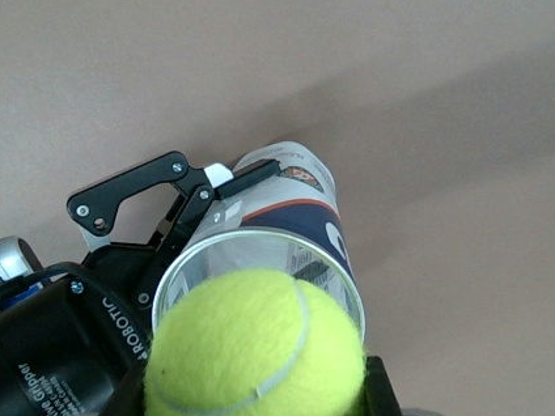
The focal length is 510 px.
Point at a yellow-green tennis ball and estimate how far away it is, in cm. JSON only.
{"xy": [255, 382], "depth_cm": 12.0}
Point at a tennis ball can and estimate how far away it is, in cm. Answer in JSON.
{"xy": [275, 230], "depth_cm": 17.6}
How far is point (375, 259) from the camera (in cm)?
40.0
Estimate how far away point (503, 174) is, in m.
0.37
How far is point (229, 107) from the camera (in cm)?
37.1
